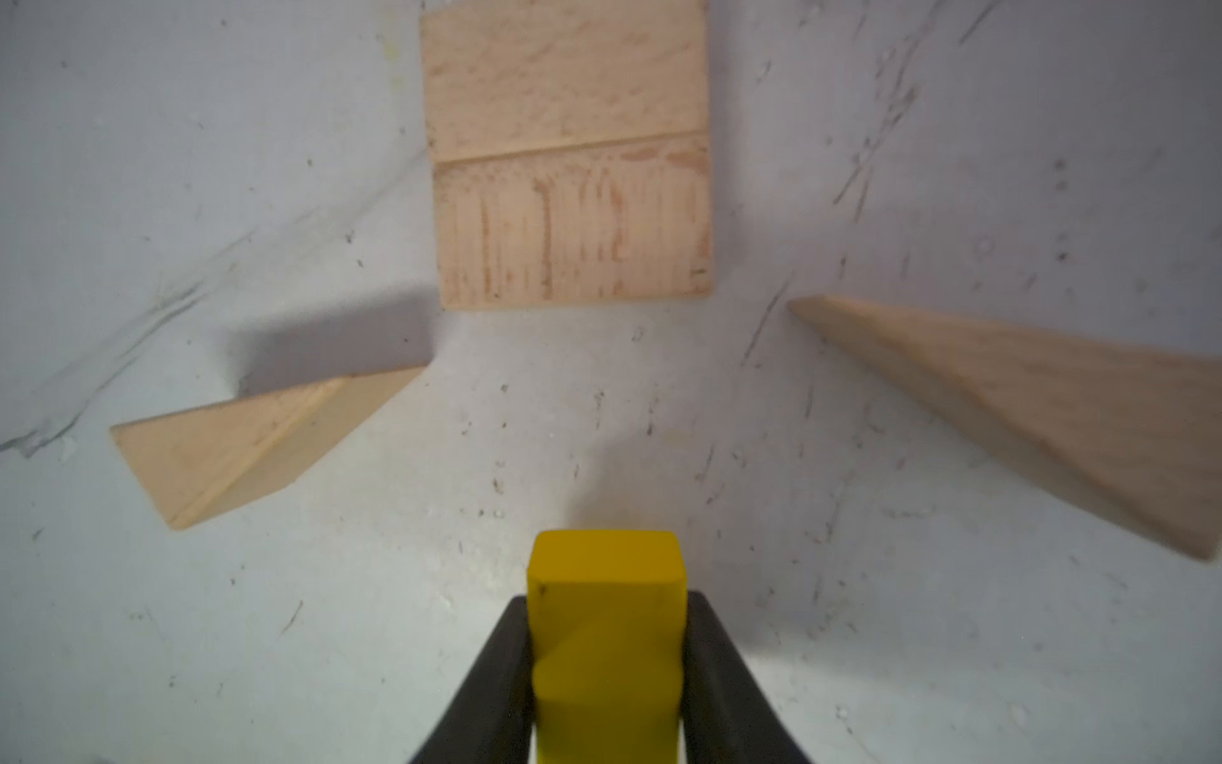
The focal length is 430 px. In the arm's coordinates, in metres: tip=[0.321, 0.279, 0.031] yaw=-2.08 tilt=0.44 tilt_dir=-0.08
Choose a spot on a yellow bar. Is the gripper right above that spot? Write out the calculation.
Yellow bar: at (604, 568)
Where the gripper would land: (606, 619)
Error right in the image ≈ 0.003 m
Error up in the image ≈ 0.018 m
Image right, in the arm's axes = (cos(yaw), sin(yaw)) = (cos(-2.08), sin(-2.08)) = (-0.487, -0.873)
Image up, in the arm's axes = (-sin(yaw), cos(yaw)) = (0.873, -0.487)
Move = error right × image right + error up × image up = 0.003 × (-0.487, -0.873) + 0.018 × (0.873, -0.487) = (0.014, -0.011) m
New position = tip + move = (0.321, 0.279) + (0.014, -0.011) = (0.335, 0.268) m
Distance to move = √(0.014² + (-0.011)²) = 0.018 m
Lined up (within 0.02 m)? 0.018 < 0.02, so yes
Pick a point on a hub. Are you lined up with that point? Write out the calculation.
Hub: at (571, 158)
Where the gripper would land: (606, 619)
Error right in the image ≈ -0.007 m
Error up in the image ≈ 0.092 m
Image right, in the arm's axes = (cos(yaw), sin(yaw)) = (cos(-2.08), sin(-2.08)) = (-0.487, -0.873)
Image up, in the arm's axes = (-sin(yaw), cos(yaw)) = (0.873, -0.487)
Move = error right × image right + error up × image up = -0.007 × (-0.487, -0.873) + 0.092 × (0.873, -0.487) = (0.084, -0.039) m
New position = tip + move = (0.321, 0.279) + (0.084, -0.039) = (0.405, 0.240) m
Distance to move = √(0.084² + (-0.039)²) = 0.093 m
Lined up (within 0.02 m)? 0.093 ≥ 0.02, so no
